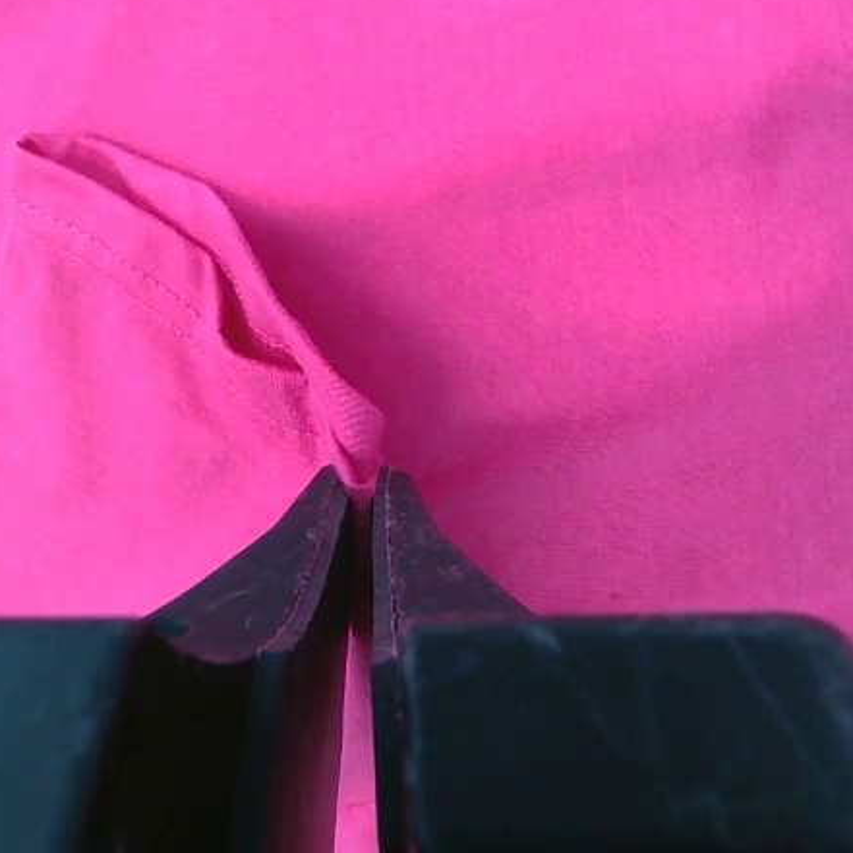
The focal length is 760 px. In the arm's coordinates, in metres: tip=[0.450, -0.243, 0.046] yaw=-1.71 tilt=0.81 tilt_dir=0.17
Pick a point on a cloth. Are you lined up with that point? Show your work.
Cloth: at (604, 229)
Spot straight below the gripper: (367, 481)
Offset right in the image ≈ 0.044 m
Offset up in the image ≈ 0.050 m
Image right, in the arm's axes = (cos(yaw), sin(yaw)) = (cos(-1.71), sin(-1.71)) = (-0.139, -0.990)
Image up, in the arm's axes = (-sin(yaw), cos(yaw)) = (0.990, -0.139)
Move = offset right * image right + offset up * image up = 0.044 * (-0.139, -0.990) + 0.050 * (0.990, -0.139) = (0.043, -0.051) m
Target = tip + move = (0.450, -0.243) + (0.043, -0.051) = (0.493, -0.294) m
Length of the move = sqrt(0.043^2 + (-0.051)^2) = 0.067 m
Lined up (within 0.02 m)? 0.067 >= 0.02, so no
